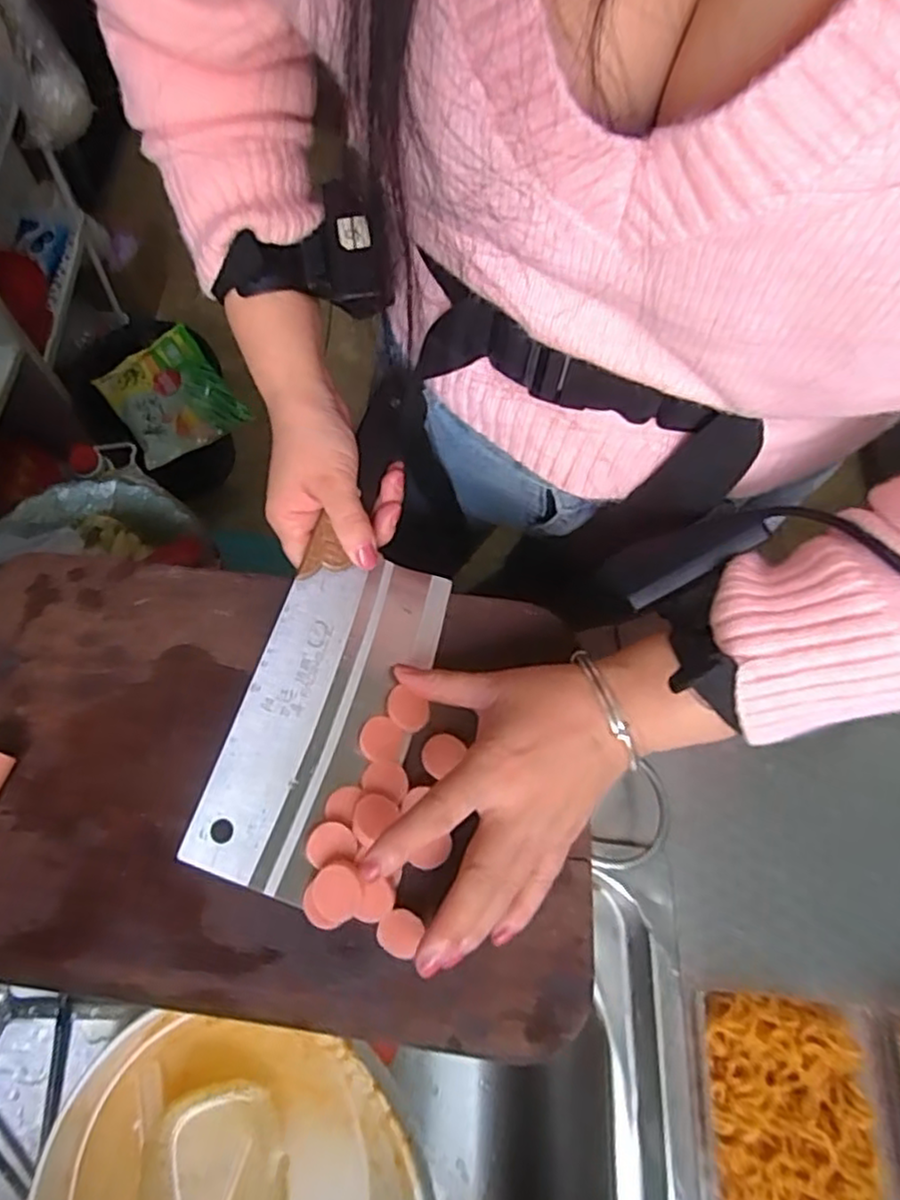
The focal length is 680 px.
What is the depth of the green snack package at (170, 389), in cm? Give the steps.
Opposite edges: (138, 349), (205, 447)
Real size ≈ 19.0 cm
Size in the image = √((205 − 138)² + (447 − 349)²) = 119 px
Depth = focal length × real size ÷ size in the image = 680 × 19.0 ÷ 119 = 108.6 cm
